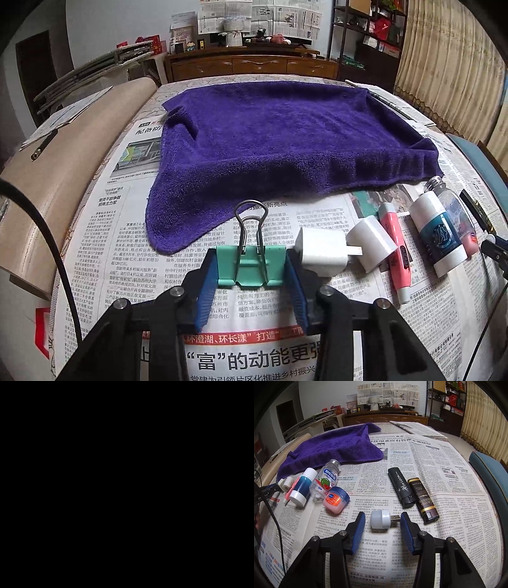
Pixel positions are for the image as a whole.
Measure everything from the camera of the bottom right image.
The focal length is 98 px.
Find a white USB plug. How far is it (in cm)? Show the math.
Position in the image: (381, 519)
Edges: (385, 509), (385, 529)
Apparent size = 529 - 509 = 20 px
True size ≈ 2.3 cm
Depth = focal length * true size / apparent size = 98 * 2.3 / 20 = 11.3 cm
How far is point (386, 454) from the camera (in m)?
0.229
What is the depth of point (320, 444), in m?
0.316
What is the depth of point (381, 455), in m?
0.216
